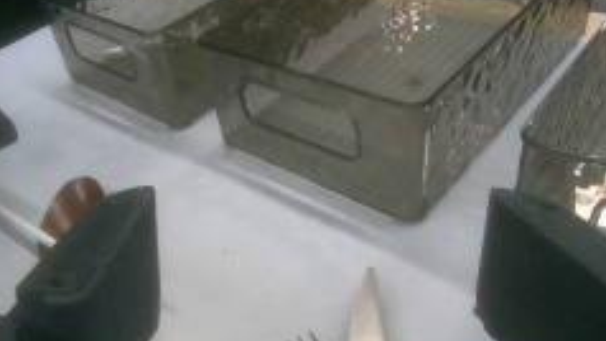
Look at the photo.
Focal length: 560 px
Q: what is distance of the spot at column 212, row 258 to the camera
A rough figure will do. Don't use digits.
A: thirty centimetres
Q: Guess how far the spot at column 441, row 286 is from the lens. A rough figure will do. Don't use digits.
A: twenty-seven centimetres
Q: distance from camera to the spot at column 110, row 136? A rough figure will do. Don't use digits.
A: forty centimetres
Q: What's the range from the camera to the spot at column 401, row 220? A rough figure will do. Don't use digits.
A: thirty centimetres
